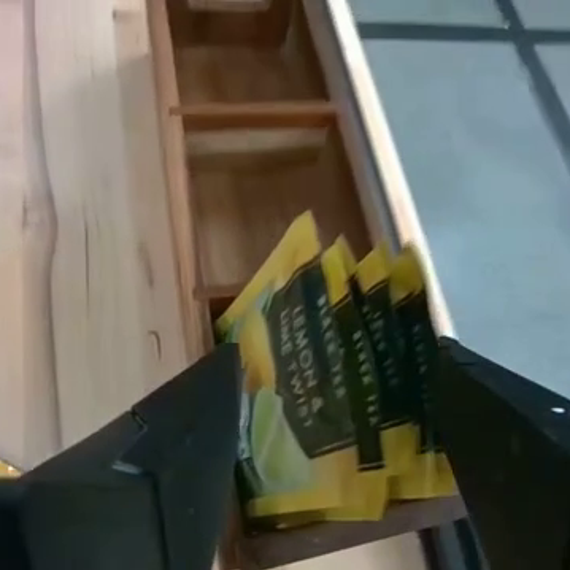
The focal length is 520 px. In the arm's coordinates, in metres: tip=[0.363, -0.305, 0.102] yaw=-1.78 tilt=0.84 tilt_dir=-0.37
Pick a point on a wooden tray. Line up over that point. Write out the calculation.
Wooden tray: at (270, 159)
Spot straight below the gripper: (330, 389)
Offset right in the image ≈ -0.009 m
Offset up in the image ≈ 0.122 m
Image right, in the arm's axes = (cos(yaw), sin(yaw)) = (cos(-1.78), sin(-1.78)) = (-0.208, -0.978)
Image up, in the arm's axes = (-sin(yaw), cos(yaw)) = (0.978, -0.208)
Move = offset right · image right + offset up · image up = -0.009 · (-0.208, -0.978) + 0.122 · (0.978, -0.208) = (0.121, -0.017) m
New position = tip + move = (0.363, -0.305) + (0.121, -0.017) = (0.484, -0.322) m
Distance to move = √(0.121² + (-0.017)²) = 0.122 m
Lined up before moving (within 0.02 m)? 0.122 ≥ 0.02, so no
